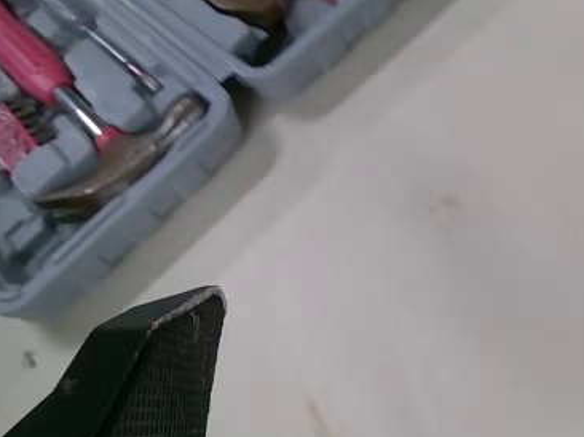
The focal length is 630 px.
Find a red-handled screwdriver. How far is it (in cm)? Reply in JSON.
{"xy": [32, 62], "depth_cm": 28.5}
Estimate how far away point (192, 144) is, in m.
0.23
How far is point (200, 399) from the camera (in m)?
0.09
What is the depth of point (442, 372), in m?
0.19
